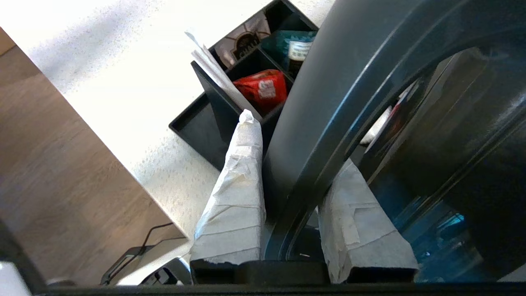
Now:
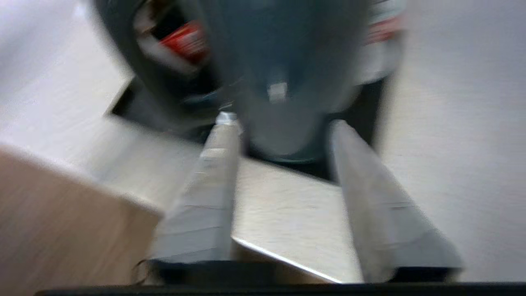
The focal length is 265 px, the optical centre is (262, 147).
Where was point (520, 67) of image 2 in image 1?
out of view
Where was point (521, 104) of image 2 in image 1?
out of view
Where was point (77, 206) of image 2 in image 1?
hidden
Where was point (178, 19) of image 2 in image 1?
[257, 62]
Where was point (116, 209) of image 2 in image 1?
hidden
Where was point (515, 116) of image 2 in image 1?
out of view
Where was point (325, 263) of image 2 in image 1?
out of view
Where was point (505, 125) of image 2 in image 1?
out of view
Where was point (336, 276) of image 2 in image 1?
out of view
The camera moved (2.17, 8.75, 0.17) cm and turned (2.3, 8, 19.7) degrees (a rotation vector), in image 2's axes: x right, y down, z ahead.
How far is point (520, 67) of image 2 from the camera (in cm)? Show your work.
Match in image 1: out of view, so can't triangulate
Depth ≈ 33.7 cm
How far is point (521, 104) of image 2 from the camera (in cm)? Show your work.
Match in image 1: out of view, so can't triangulate
Depth ≈ 31.6 cm
